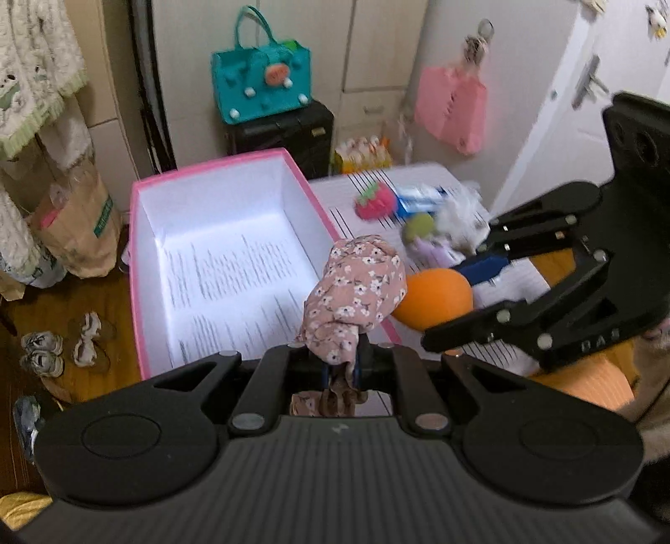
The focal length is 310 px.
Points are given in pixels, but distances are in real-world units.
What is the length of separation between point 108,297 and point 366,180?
1120mm

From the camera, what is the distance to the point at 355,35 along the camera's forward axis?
0.960 metres

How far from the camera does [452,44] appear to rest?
0.951 metres

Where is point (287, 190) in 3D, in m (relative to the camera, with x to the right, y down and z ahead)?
(-0.068, -0.091, 0.410)

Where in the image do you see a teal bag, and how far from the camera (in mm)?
(262, 84), 801 mm

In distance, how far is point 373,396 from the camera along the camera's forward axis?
1.032 feet

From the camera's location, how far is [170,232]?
395mm

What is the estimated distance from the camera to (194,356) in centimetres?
30.8

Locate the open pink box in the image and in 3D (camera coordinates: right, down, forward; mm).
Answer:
(218, 176), at (-152, -104, 368)

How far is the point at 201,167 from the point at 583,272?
393 mm

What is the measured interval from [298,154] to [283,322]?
0.783 meters

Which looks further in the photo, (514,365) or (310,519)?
(514,365)

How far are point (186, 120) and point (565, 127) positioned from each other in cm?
133.1

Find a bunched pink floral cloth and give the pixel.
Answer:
(356, 293)

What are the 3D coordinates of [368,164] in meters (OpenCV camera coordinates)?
(0.137, -0.425, 1.366)

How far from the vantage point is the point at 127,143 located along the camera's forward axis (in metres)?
0.947

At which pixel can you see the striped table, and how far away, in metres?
[348,193], 0.519 metres

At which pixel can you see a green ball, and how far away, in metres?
(419, 226), 0.451 metres

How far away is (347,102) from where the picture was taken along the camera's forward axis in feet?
3.952

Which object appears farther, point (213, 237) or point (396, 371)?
point (213, 237)

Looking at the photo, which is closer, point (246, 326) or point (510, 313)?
point (510, 313)

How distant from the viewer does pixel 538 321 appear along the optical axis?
0.124 m

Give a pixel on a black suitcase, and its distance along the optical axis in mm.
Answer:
(281,134), 917 mm
